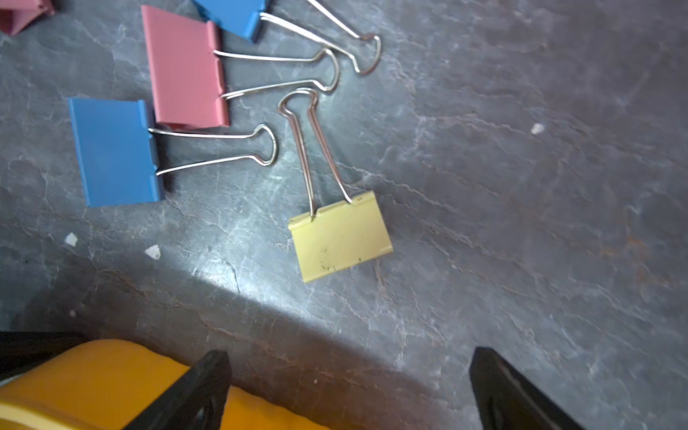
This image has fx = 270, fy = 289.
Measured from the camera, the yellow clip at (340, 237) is 146 mm away.
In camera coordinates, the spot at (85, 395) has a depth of 125 mm.
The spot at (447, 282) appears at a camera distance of 170 mm.
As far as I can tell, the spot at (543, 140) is 160 mm from the camera.
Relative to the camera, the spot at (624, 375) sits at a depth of 177 mm.
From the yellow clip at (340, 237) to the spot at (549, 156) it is 135 mm.
